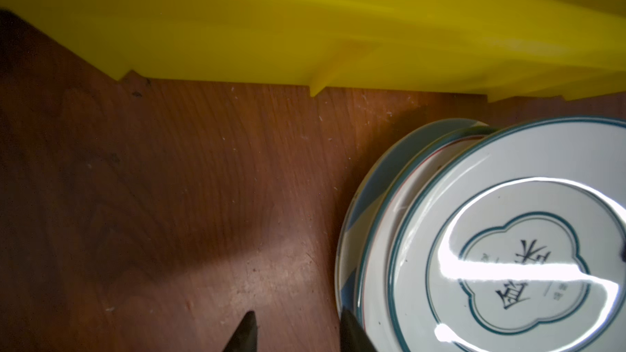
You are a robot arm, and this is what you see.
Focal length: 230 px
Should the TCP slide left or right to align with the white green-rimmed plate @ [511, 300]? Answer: right
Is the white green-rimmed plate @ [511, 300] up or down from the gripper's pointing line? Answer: down
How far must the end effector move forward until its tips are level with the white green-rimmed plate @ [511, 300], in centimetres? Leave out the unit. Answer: 4.4
